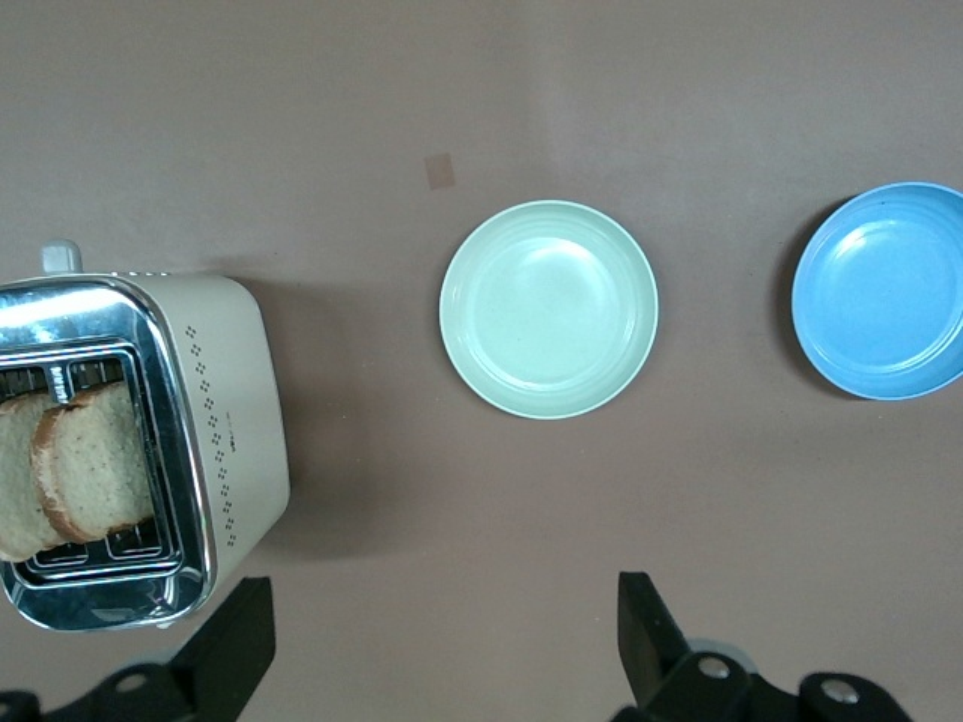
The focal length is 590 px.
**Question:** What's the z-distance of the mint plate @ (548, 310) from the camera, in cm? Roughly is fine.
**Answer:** 55 centimeters

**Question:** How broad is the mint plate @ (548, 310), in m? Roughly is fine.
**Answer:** 0.20 meters

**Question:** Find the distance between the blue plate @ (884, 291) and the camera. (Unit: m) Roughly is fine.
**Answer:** 0.54 meters

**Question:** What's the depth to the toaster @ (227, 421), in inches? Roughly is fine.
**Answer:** 17 inches

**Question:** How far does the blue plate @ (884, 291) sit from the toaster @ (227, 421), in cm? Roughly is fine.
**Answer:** 59 centimeters

